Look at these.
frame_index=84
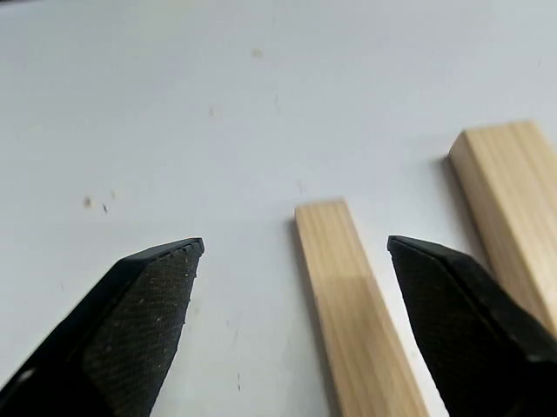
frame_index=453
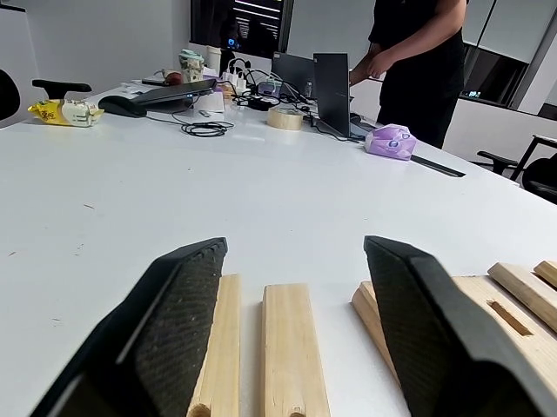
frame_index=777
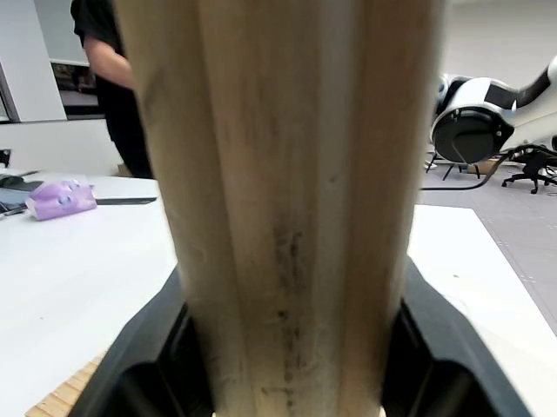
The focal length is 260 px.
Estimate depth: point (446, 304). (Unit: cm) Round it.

Around 6 cm.

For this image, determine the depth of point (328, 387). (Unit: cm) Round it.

6 cm.

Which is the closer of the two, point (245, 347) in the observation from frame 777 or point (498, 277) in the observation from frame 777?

Point (245, 347) in the observation from frame 777 is closer to the camera.

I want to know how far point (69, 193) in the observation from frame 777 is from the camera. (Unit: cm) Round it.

Somewhere near 62 cm.

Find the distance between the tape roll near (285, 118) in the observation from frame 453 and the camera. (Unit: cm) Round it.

It's 80 cm away.

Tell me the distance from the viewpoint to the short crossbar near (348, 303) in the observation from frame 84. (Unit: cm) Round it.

About 10 cm from the camera.

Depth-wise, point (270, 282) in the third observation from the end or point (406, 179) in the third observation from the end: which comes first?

Point (270, 282) in the third observation from the end is the nearer one.

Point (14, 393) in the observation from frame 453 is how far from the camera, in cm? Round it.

Point (14, 393) in the observation from frame 453 sits about 13 cm away.

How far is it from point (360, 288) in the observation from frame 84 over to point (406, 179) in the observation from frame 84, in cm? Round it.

I get 7 cm.

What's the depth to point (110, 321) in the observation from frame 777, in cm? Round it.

Maybe 30 cm.

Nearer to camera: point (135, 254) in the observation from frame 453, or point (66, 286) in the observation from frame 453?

Going with point (66, 286) in the observation from frame 453.

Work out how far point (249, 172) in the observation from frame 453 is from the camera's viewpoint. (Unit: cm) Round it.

Point (249, 172) in the observation from frame 453 sits about 45 cm away.

